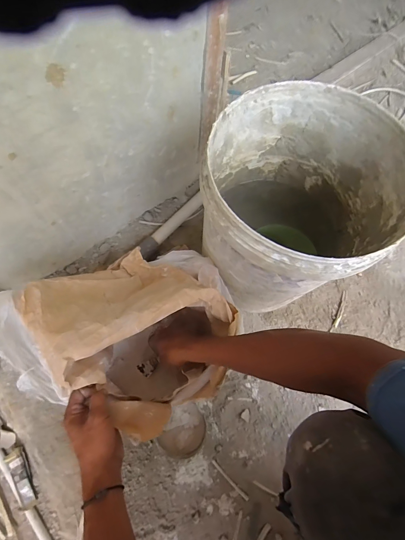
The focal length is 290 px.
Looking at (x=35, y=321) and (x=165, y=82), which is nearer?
(x=35, y=321)

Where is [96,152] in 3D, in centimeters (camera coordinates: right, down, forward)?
(-19.4, -21.2, 52.0)

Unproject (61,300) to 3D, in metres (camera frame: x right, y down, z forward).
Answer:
(-0.245, 0.054, 0.481)

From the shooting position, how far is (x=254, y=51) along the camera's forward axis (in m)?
1.067

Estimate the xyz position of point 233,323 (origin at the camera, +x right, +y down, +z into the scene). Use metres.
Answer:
(0.054, 0.097, 0.510)

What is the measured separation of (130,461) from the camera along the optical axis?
56.5 cm

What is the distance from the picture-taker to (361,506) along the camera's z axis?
0.237m

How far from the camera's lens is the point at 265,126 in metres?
0.546

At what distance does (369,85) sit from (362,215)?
2.540 ft

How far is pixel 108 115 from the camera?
1.593 feet

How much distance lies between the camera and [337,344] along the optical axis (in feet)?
1.136

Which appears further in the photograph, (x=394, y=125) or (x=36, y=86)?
(x=394, y=125)

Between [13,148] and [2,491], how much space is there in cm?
66.8

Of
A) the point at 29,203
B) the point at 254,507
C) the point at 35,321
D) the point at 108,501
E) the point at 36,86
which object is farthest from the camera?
the point at 254,507

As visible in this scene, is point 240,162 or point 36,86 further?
point 240,162

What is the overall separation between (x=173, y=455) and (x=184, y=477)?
7.4cm

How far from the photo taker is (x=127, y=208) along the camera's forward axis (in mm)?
705

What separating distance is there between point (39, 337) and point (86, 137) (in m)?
0.338

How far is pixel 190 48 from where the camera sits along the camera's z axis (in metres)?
0.499

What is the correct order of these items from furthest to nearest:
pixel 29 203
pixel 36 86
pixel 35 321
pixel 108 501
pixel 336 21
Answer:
pixel 336 21 → pixel 29 203 → pixel 35 321 → pixel 36 86 → pixel 108 501

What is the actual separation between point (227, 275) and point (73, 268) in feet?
1.346

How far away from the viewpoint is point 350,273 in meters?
0.402
